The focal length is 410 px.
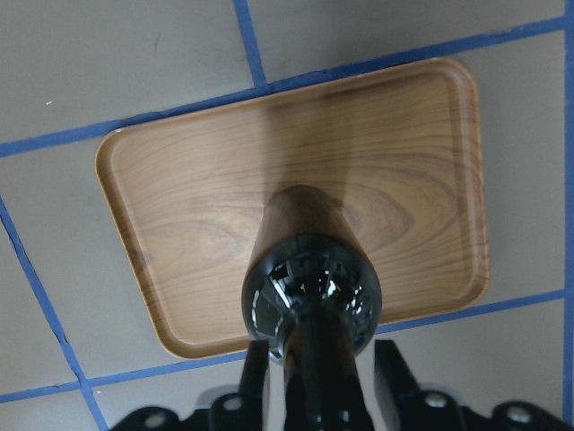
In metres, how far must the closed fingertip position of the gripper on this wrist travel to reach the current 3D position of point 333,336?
0.01

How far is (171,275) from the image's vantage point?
379 millimetres

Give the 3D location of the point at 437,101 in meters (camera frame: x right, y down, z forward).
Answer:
(0.117, -0.090, 0.331)

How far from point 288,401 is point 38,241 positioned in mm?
330

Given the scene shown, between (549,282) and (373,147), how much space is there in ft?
0.71

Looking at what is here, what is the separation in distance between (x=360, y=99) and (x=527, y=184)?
166mm

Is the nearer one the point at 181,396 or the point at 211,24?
the point at 211,24

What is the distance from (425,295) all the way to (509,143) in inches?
6.05

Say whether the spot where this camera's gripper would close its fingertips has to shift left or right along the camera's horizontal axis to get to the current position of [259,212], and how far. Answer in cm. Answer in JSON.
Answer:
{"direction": "left", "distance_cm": 3.9}

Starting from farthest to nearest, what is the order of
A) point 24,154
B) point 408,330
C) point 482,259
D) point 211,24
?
point 408,330 → point 482,259 → point 24,154 → point 211,24

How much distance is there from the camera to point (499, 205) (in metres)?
0.36

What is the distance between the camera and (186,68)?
1.058 ft

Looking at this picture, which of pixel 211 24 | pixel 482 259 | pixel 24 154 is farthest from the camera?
pixel 482 259

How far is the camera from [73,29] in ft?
1.02

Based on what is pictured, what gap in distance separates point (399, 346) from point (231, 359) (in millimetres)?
167

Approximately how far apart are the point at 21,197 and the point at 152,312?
0.15 meters

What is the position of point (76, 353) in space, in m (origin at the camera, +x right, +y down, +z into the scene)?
(-0.211, 0.137, 0.408)

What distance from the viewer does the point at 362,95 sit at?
329 millimetres

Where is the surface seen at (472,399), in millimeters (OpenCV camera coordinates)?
(191, 194, 435)

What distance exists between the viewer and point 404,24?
1.031 ft

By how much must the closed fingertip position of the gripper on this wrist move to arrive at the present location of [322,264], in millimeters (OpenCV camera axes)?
(3, -35, 33)

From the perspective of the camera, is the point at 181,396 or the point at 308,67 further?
the point at 181,396

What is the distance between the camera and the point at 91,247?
0.37 m

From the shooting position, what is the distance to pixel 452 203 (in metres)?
0.36

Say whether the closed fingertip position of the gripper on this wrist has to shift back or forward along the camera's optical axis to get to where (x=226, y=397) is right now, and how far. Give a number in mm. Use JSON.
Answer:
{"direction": "back", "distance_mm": 46}

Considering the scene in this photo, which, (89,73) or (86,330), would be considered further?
(86,330)

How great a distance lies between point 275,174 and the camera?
0.35 metres
